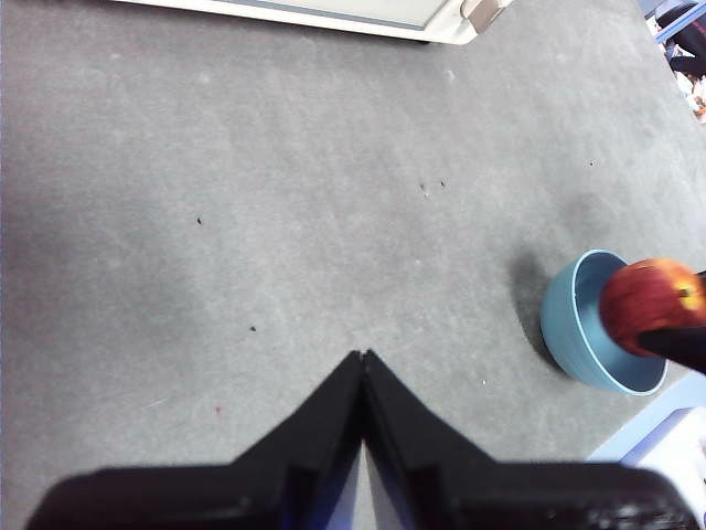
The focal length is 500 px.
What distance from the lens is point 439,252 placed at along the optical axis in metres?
0.407

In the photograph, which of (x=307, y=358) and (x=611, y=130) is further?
(x=611, y=130)

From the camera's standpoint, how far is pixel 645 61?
0.775 metres

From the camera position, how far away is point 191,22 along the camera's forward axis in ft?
1.159

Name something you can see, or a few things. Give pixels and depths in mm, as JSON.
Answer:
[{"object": "bowl", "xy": [574, 327], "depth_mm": 378}, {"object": "bare table", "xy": [276, 221], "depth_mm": 335}, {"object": "apple", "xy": [650, 304], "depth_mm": 373}]

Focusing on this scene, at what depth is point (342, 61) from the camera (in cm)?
42.0

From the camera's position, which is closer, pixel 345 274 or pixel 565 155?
pixel 345 274

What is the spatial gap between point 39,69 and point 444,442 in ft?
1.041

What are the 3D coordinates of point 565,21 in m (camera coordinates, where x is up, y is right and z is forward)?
(0.325, 0.272, 0.671)

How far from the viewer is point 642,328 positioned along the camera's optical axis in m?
0.376

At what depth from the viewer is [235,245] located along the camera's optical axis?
1.031 ft

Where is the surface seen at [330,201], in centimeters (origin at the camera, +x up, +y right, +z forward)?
(4.7, -2.3, 36.5)

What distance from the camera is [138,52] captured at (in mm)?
324

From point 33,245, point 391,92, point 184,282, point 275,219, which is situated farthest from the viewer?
point 391,92

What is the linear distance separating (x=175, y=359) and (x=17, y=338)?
0.241ft

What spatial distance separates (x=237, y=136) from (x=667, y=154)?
0.630 meters

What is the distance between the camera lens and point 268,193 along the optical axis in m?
0.339

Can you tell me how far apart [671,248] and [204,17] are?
575 mm
